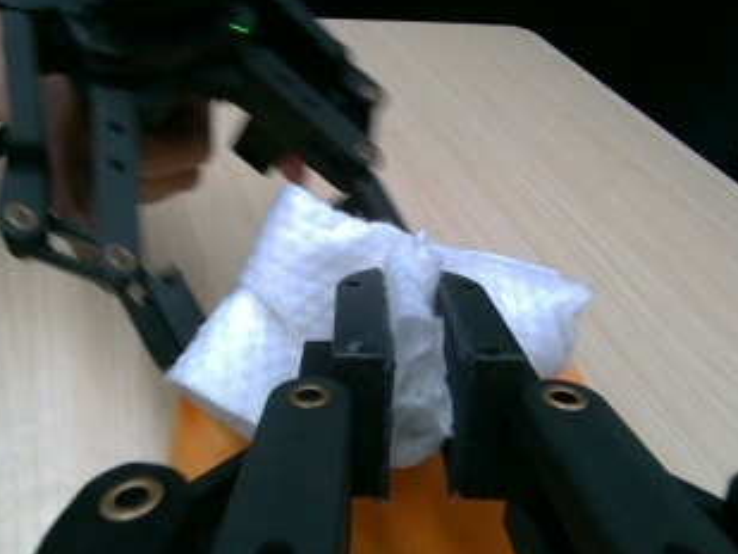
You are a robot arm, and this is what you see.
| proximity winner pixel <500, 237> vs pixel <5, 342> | pixel <5, 342> |
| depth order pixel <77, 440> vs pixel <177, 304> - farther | pixel <77, 440> |
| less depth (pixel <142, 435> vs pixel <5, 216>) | pixel <5, 216> |
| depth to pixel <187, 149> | 187 mm |
